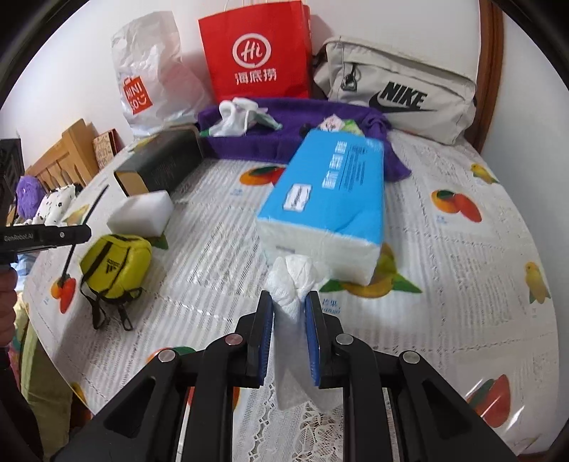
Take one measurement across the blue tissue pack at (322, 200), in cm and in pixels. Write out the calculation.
Real size ≈ 8.4 cm
Endpoints: (273, 189), (383, 215)
Size in pixels = √((383 − 273)² + (215 − 189)²) = 113 px
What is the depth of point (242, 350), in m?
0.072
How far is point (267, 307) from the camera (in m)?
0.103
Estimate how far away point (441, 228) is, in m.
0.201
